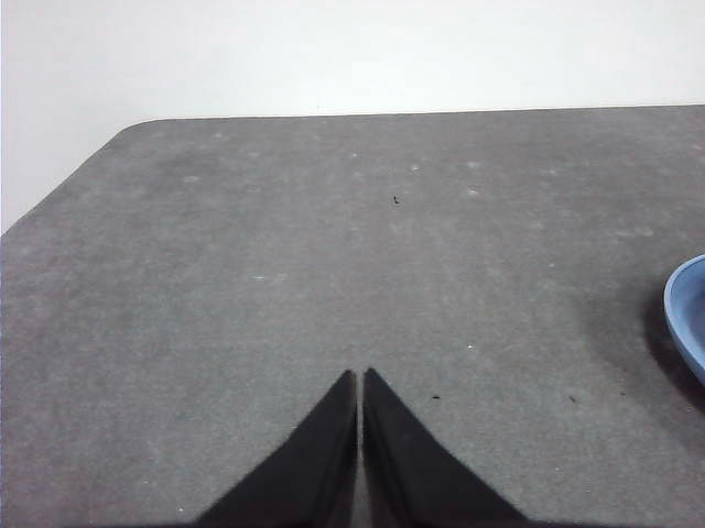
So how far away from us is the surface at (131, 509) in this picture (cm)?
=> Close to 22.0 cm.
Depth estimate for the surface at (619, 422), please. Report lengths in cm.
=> The depth is 25.5 cm.
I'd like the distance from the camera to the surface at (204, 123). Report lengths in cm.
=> It's roughly 68.1 cm from the lens.
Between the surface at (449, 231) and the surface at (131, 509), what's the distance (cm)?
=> Best guess: 30.0 cm.
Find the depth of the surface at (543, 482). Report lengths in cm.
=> Roughly 22.8 cm from the viewpoint.
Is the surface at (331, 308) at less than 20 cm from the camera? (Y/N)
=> N.
